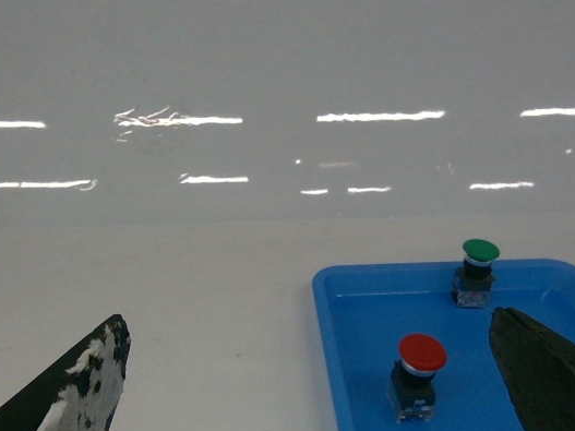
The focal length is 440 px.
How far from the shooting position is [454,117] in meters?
0.71

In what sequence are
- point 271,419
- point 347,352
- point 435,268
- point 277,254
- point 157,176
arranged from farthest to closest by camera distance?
1. point 157,176
2. point 277,254
3. point 435,268
4. point 347,352
5. point 271,419

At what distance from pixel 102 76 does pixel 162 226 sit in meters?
0.25

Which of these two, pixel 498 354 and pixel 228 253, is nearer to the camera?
pixel 498 354

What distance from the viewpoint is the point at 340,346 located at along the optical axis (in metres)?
0.46

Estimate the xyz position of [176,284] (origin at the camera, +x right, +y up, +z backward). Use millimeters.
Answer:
(-145, -90, -565)

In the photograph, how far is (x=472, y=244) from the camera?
1.636 ft

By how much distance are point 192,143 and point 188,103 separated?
0.06 meters

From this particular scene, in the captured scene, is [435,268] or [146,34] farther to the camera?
[146,34]

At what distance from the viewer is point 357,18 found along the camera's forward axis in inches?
26.66

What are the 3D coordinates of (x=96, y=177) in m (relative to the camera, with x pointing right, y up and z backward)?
(-0.305, 0.061, -0.693)

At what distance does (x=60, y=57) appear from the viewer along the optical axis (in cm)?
66.4

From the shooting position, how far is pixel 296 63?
2.242 ft

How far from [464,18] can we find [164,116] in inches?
19.19

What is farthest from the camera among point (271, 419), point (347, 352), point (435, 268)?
point (435, 268)

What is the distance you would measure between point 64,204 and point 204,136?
0.25 meters

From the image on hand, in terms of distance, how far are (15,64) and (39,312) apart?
39.4cm

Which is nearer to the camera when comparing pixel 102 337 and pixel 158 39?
pixel 102 337

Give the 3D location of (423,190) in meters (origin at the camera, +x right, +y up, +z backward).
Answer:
(0.222, 0.041, -0.726)

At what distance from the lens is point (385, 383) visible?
0.42 meters

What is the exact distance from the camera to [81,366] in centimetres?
7.7

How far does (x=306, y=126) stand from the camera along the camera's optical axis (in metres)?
0.70

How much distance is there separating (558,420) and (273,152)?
0.64m
